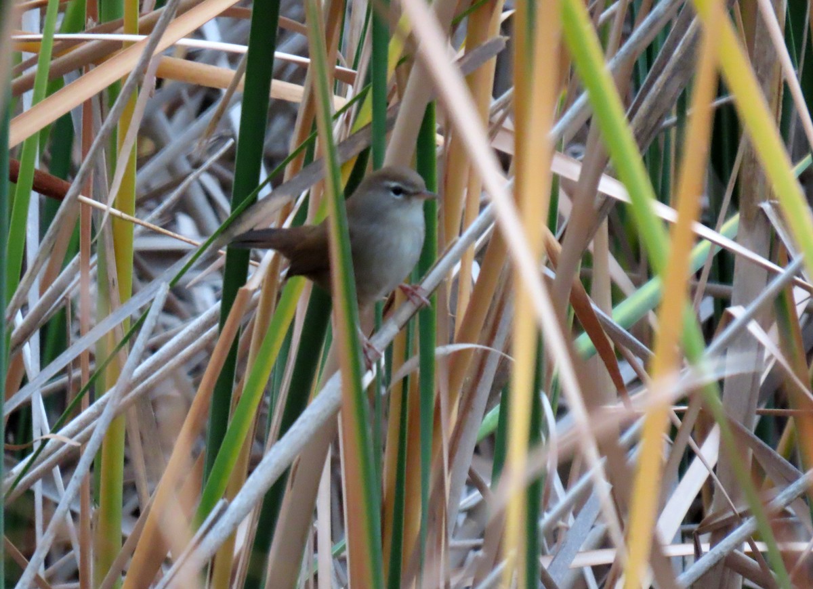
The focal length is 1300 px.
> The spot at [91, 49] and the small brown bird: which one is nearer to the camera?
The spot at [91, 49].
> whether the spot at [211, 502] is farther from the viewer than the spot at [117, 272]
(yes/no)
No.
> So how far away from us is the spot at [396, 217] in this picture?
77.5 cm.
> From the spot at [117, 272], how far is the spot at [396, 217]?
18.1 cm.
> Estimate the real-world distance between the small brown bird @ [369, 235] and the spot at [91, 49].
21.5 cm.
